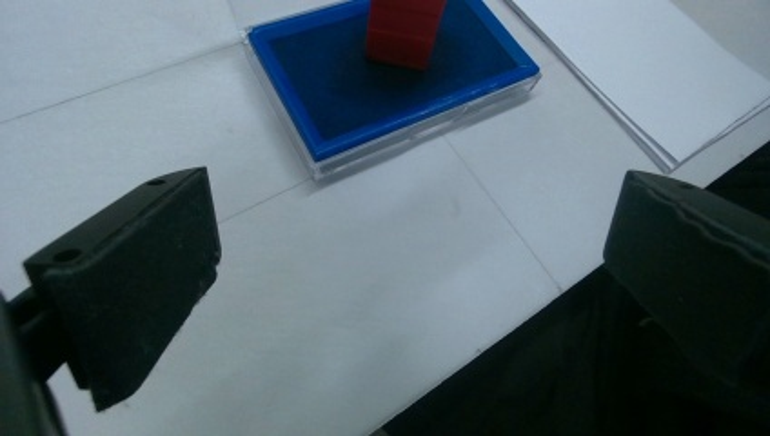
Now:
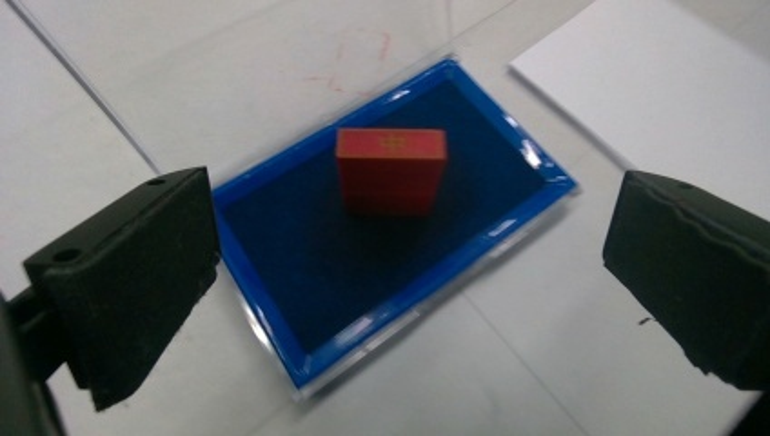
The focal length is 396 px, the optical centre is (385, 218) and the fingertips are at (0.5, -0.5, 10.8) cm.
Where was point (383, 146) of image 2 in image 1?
out of view
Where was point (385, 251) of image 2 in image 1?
[392, 88]
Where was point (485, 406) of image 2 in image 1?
[450, 208]
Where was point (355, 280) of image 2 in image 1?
[367, 101]
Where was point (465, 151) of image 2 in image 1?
[459, 35]
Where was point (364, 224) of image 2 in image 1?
[377, 68]
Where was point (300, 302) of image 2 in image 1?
[324, 108]
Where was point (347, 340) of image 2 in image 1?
[357, 138]
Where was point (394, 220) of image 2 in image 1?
[401, 70]
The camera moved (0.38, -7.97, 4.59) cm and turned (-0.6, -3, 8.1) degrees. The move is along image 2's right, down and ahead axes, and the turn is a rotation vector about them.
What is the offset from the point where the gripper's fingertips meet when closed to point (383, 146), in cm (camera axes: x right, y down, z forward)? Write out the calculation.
Same point in image 1: out of view, so can't triangulate
Estimated depth ≈ 12.5 cm
Right of the camera = (x - centre x) × depth / focal length = (383 - 385) × 12.5 / 396 = -0.1 cm
Down from the camera = (y - centre y) × depth / focal length = (146 - 218) × 12.5 / 396 = -2.3 cm
Offset = (right, down, depth) - fingertips = (-0.1, -2.3, 12.5) - (0.5, -0.5, 10.8) = (-0.6, -1.8, 1.7) cm
Between the fingers? no
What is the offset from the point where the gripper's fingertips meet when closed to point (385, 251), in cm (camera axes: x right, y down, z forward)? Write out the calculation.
Same point in image 1: (392, 88)
Lens distortion: small
Without the rotation = (392, 88) rotated by (0.6, 3, -8.1) degrees = (394, 82)
Shift in y = 82 - 251 = -169 px
Pixels from centre = 82 - 218 = -136 px
Depth = (focal length × move down - pixels from centre × move ahead) / shift = (396 × (-7.97) - (-136) × 4.59) / (-169) = (-3156.12 - (-624.24)) / (-169) = -2531.88 / (-169) = 15.0 cm
Right of the camera = (x - centre x) × depth / focal length = (385 - 385) × 15.0 / 396 = 0.0 cm
Down from the camera = (y - centre y) × depth / focal length = (251 - 218) × 15.0 / 396 = 1.2 cm
Offset = (right, down, depth) - fingertips = (0.0, 1.2, 15.0) - (0.5, -0.5, 10.8) = (-0.5, 1.7, 4.2) cm
Between the fingers? no
